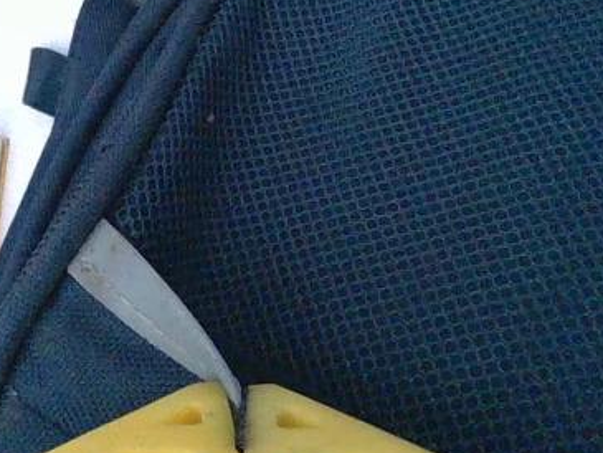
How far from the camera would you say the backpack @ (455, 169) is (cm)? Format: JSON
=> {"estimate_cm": 11.3}
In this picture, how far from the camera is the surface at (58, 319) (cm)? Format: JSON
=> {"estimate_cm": 10.2}
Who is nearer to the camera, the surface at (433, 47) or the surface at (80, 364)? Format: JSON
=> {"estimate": "surface at (80, 364)"}
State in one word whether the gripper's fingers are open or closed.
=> Closed
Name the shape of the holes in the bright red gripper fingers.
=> The fingers are yellow, not red.
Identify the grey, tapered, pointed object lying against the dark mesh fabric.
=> A blade
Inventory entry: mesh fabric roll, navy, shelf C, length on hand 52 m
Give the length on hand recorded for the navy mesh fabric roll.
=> 52 m
